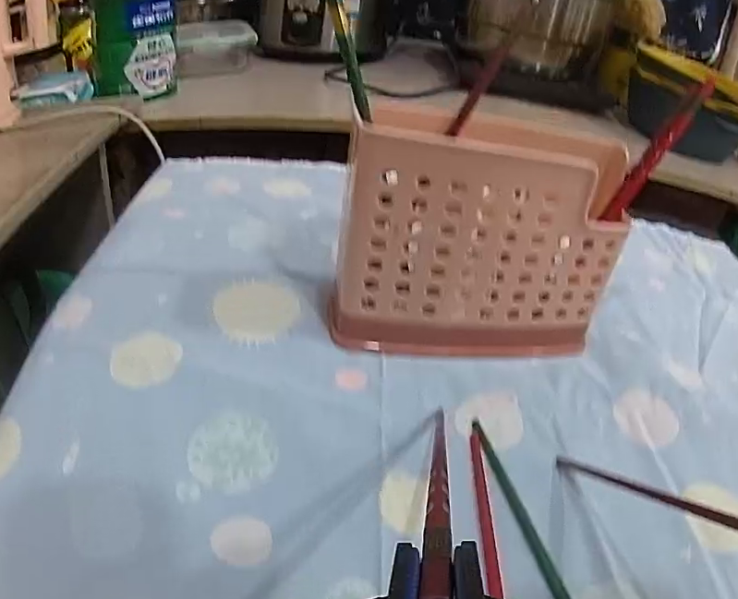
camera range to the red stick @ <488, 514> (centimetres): 27.3
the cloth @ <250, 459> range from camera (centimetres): 29.2
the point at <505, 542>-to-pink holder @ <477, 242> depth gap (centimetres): 6.7
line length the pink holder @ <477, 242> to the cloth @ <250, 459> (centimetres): 17.8
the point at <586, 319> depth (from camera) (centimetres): 38.8
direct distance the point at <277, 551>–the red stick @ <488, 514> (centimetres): 11.0
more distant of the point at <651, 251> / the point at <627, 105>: point at <627, 105>
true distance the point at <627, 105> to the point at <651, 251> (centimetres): 56.3
